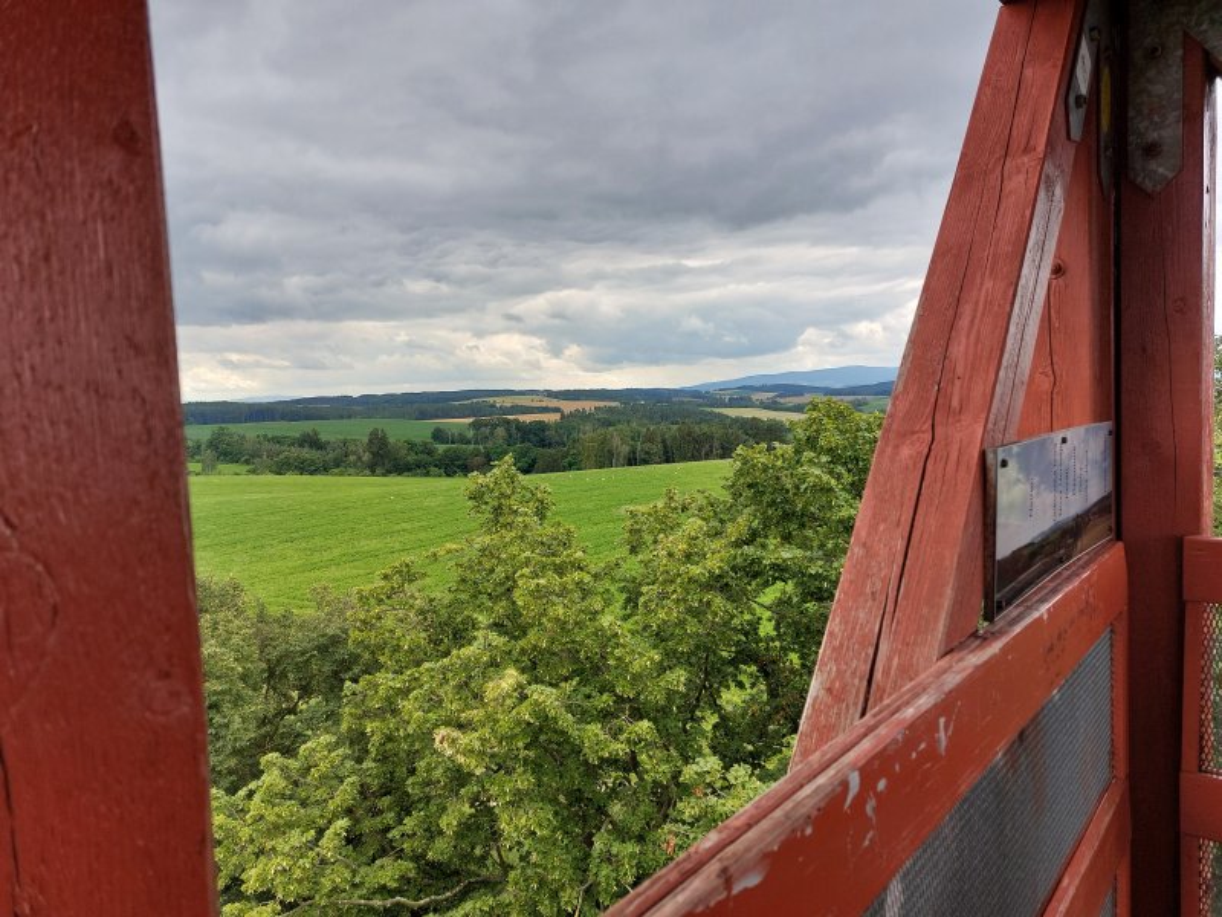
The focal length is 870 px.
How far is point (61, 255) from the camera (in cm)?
85.2
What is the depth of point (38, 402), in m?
0.850
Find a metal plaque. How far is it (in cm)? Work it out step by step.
Pixel: (1047, 506)
Edges: (990, 618), (1091, 424)
Apparent size = sqrt((1091 - 990)^2 + (618 - 424)^2) = 219 px
Real size: about 29.0 cm
Depth = focal length * real size / apparent size = 870 * 29.0 / 219 = 115.2 cm
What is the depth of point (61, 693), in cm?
85.1
